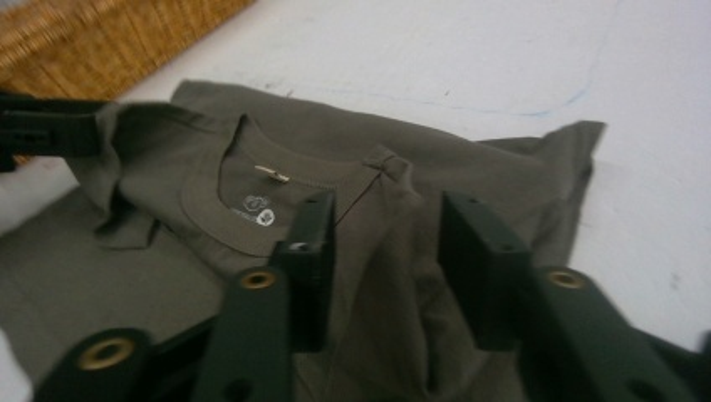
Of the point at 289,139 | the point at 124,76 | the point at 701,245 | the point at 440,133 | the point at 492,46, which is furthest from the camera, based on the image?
the point at 124,76

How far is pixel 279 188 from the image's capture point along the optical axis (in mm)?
207

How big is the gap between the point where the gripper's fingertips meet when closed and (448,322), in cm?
4.1

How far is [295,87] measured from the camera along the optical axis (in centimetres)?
29.5

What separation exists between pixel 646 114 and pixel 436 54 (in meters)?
0.141

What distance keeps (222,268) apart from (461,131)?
5.91 inches

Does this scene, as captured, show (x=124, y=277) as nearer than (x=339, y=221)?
No

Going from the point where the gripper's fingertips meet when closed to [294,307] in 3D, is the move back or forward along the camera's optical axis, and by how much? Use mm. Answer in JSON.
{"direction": "back", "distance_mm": 37}

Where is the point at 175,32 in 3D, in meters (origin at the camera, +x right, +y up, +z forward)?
(-0.201, 0.188, 0.405)

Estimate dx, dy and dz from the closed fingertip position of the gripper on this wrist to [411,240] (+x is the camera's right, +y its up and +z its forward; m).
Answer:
(0.016, -0.011, 0.046)

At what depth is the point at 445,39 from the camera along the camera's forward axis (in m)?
0.284

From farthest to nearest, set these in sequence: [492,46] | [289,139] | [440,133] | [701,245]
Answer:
[492,46] > [289,139] > [440,133] > [701,245]

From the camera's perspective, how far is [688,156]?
0.160m

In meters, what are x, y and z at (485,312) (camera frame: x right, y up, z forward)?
(0.027, -0.023, 0.075)

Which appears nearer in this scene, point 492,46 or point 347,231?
point 347,231

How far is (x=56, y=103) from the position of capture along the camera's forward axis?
23.0 cm

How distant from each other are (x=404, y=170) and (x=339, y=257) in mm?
53

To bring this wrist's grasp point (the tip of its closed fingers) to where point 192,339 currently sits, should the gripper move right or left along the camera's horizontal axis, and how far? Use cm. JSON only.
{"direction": "left", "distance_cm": 3.7}

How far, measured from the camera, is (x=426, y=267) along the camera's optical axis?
0.480ft

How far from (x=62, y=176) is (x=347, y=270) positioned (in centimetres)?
28.5

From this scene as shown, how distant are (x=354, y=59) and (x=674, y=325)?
263mm

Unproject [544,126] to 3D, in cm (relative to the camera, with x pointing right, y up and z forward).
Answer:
(10.2, 4.0, 19.5)

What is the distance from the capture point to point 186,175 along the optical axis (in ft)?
0.746

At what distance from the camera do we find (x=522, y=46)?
250 millimetres

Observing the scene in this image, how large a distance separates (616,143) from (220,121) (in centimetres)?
23.5

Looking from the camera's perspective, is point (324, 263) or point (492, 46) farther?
point (492, 46)

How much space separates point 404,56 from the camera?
0.929ft
